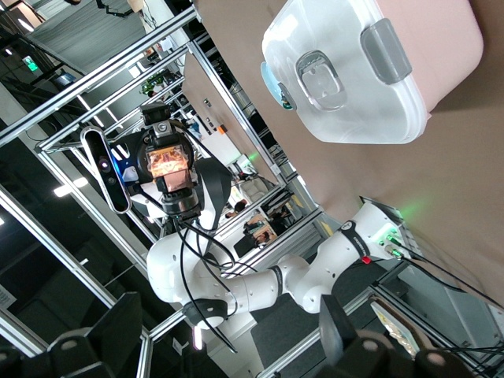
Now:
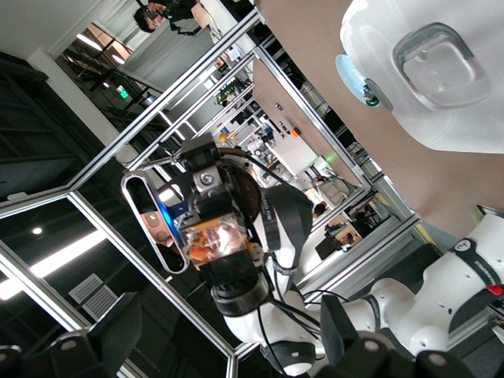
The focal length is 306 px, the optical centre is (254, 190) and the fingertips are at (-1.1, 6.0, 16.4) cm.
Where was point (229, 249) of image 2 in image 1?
[176, 168]
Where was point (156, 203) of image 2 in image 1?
[109, 155]
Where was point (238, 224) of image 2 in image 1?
[184, 153]
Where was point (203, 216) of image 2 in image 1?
[161, 147]
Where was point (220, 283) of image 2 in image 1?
[168, 190]
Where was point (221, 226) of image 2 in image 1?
[173, 152]
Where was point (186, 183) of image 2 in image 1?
[135, 140]
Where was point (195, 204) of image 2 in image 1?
[157, 140]
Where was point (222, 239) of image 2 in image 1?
[172, 162]
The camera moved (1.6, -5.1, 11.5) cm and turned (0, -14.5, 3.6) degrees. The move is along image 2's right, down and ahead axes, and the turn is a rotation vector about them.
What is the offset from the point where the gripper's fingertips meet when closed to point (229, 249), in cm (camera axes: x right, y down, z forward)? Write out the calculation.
Match in image 1: (176, 168)
Lens distortion: small
With the camera's turn undone = (176, 168) rotated by (0, 14.5, -3.6) degrees = (254, 171)
Disparity in y = 171 - 249 = -78 px
Pixels from centre = 171 - 190 = -19 px
Depth = (focal length * move down - pixels from centre * move ahead) / disparity = (306 * (-5.1) - (-19) * 11.5) / (-78) = (-1560.6 - (-218.5)) / (-78) = -1342.1 / (-78) = 17.2 cm
Right of the camera = (x - centre x) * depth / focal length = (229 - 254) * 17.2 / 306 = -1.4 cm
Down from the camera = (y - centre y) * depth / focal length = (249 - 190) * 17.2 / 306 = 3.3 cm
Offset = (right, down, depth) - fingertips = (-1.4, 3.3, 17.2) - (-1.1, 6.0, 16.4) = (-0.3, -2.7, 0.8) cm
Between the fingers? no
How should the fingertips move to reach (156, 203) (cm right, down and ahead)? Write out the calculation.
Match in image 1: (109, 155)
Lens distortion: small
With the camera's turn undone = (109, 155) rotated by (0, 14.5, -3.6) degrees = (194, 164)
Disparity in y = 164 - 203 = -39 px
Pixels from centre = 164 - 190 = -26 px
Depth = (focal length * move down - pixels from centre * move ahead) / disparity = (306 * (-5.1) - (-26) * 11.5) / (-39) = (-1560.6 - (-299)) / (-39) = -1261.6 / (-39) = 32.3 cm
Right of the camera = (x - centre x) * depth / focal length = (156 - 254) * 32.3 / 306 = -10.3 cm
Down from the camera = (y - centre y) * depth / focal length = (203 - 190) * 32.3 / 306 = 1.4 cm
Offset = (right, down, depth) - fingertips = (-10.3, 1.4, 32.3) - (-1.1, 6.0, 16.4) = (-9.2, -4.6, 15.9) cm
Between the fingers? no
